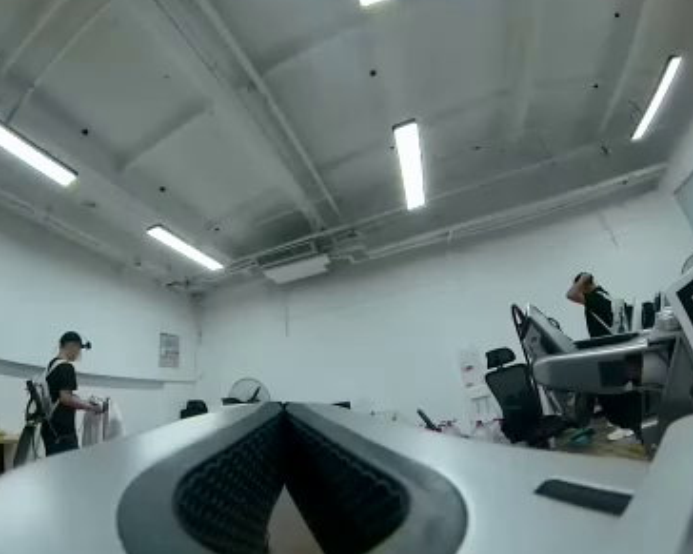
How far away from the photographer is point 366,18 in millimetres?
1898

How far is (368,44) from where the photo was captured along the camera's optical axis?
212.7 cm

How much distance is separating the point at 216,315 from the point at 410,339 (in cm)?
346.5

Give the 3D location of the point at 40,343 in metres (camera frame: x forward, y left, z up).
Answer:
(2.138, 3.441, -0.852)

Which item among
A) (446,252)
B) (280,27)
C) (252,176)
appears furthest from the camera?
(446,252)

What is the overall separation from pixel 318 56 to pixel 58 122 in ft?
8.200

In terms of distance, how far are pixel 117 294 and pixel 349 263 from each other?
364.7 centimetres

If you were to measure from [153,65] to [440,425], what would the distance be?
15.677ft

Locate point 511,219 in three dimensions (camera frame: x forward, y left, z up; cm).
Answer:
(392.2, -237.5, 78.2)

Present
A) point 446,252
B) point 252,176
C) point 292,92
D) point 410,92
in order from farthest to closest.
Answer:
point 446,252 > point 252,176 > point 410,92 > point 292,92

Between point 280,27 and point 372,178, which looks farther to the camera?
point 372,178

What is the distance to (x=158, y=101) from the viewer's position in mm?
1937

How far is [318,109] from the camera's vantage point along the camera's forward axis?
103.94 inches

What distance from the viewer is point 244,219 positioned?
385.7 centimetres

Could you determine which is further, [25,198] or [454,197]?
[454,197]

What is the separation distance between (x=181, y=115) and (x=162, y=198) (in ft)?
3.925

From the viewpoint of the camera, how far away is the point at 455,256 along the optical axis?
4.300 m

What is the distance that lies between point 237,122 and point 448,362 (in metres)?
3.868

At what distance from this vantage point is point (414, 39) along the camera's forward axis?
2167mm

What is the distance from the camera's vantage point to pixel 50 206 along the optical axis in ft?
6.982

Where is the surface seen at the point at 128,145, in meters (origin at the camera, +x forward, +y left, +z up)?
(2.193, 2.153, 1.338)

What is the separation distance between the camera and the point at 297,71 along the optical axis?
2200 millimetres

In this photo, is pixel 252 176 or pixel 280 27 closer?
pixel 280 27
